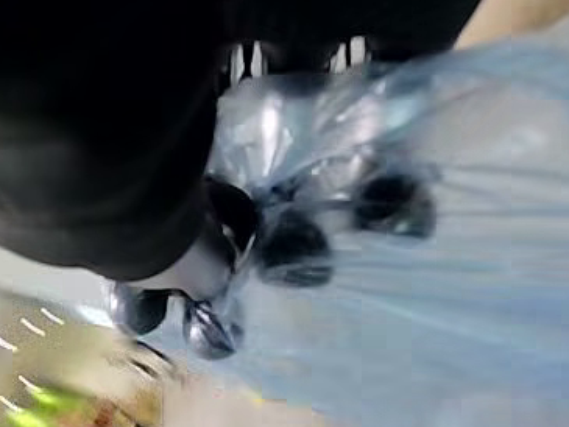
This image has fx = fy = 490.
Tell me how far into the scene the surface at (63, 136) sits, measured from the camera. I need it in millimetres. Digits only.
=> 47
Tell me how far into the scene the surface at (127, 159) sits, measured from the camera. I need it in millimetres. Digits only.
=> 53
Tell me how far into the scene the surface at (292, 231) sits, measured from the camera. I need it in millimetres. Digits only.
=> 97
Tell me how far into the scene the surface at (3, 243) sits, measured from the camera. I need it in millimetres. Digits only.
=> 57
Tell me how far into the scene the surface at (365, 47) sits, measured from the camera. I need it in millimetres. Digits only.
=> 89
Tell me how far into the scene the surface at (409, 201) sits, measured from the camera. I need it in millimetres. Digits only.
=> 159
